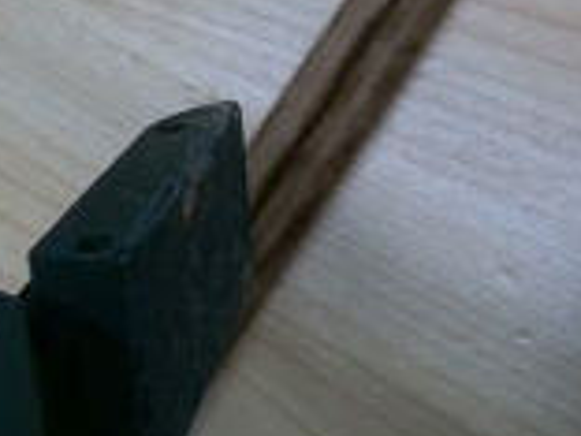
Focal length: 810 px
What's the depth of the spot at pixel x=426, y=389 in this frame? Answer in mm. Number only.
111
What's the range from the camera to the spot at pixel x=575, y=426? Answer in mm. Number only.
107
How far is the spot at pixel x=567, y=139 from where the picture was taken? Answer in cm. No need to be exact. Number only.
12
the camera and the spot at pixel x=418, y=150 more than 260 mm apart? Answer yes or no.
No
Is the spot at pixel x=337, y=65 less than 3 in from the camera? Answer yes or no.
No
